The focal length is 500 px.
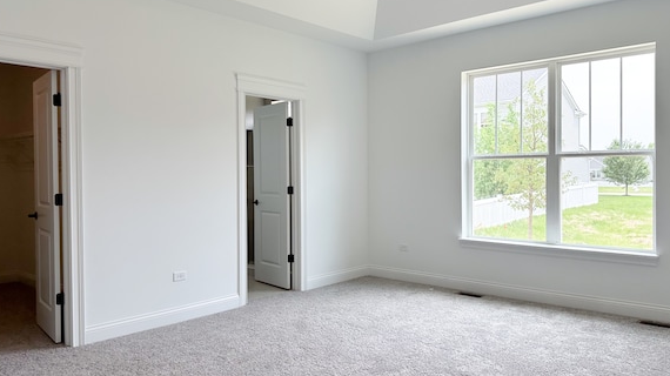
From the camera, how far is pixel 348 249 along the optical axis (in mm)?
5973

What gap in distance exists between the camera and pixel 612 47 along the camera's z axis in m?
4.35

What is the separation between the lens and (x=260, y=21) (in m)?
4.81

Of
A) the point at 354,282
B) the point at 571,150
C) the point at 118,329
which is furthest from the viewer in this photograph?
the point at 354,282

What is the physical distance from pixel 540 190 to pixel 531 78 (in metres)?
1.14

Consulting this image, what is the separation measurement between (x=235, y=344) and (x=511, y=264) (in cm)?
288

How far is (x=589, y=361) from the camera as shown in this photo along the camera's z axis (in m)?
3.32

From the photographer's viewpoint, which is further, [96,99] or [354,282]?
[354,282]

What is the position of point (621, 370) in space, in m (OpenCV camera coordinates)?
(1.83, 1.17, 3.16)

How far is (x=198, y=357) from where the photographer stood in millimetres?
3455

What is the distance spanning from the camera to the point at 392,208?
598cm

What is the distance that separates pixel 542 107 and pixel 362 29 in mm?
2040

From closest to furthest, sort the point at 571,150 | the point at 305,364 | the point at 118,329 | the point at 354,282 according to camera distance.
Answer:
the point at 305,364 → the point at 118,329 → the point at 571,150 → the point at 354,282

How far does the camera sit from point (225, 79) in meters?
4.64

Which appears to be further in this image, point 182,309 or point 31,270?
point 31,270

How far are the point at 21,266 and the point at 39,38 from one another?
3579 mm

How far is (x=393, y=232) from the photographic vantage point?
5.99 meters

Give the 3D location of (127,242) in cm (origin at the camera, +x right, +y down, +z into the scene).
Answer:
(-166, 44, 399)

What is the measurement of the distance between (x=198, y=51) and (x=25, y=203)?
3.32 m

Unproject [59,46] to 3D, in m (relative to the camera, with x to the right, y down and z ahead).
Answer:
(-2.00, -1.03, 3.61)

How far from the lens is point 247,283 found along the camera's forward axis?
212 inches

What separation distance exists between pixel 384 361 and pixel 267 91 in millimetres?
2867
